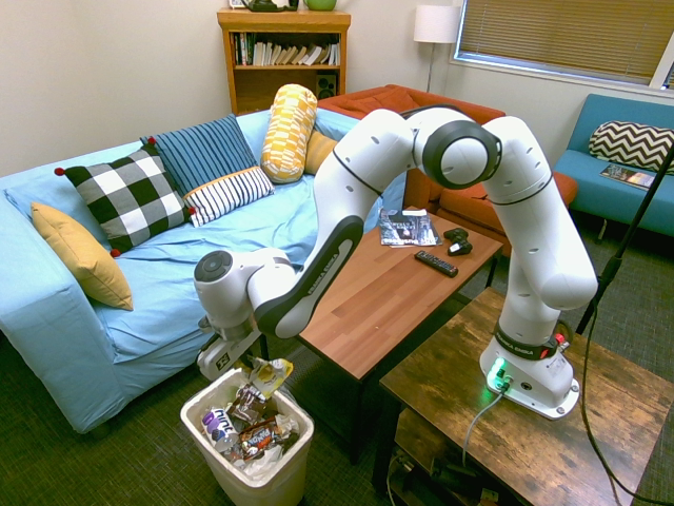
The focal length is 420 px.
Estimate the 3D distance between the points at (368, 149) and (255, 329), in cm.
44.9
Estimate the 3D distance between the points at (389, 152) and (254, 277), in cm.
31.5
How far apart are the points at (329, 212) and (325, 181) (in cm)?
5.0
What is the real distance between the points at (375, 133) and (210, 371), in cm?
53.3
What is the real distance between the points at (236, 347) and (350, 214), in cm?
38.0
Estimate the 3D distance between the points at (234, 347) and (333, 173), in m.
0.41
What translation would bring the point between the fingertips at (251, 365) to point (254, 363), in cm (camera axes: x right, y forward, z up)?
1.0, -1.3, 0.8
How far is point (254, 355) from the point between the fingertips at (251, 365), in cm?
4.1
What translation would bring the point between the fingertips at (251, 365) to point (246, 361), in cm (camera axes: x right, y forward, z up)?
0.0, -4.4, 2.1
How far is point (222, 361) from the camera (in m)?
0.82
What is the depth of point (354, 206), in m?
0.67
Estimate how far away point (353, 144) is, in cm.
65.8
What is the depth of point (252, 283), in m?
0.74
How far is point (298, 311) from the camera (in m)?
0.69
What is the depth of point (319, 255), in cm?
66.7
